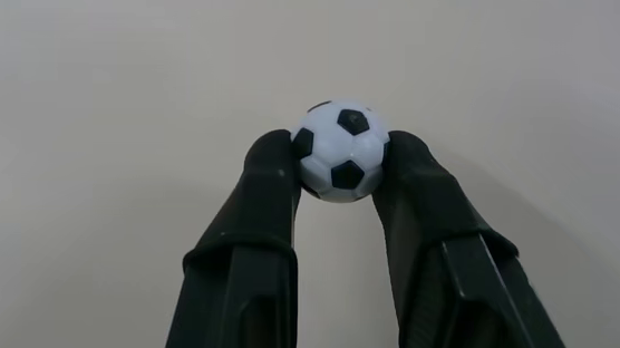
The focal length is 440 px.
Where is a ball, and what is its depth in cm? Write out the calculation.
Pixel: (340, 142)
Endpoints: (340, 100), (340, 202)
Span in the image = 202 - 100 = 102 px
Real span ≈ 2.1 cm
Depth = focal length * real span / span in the image = 440 * 2.1 / 102 = 9.1 cm
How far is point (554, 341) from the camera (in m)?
0.057
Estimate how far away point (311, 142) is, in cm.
8.8
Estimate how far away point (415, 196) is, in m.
0.072
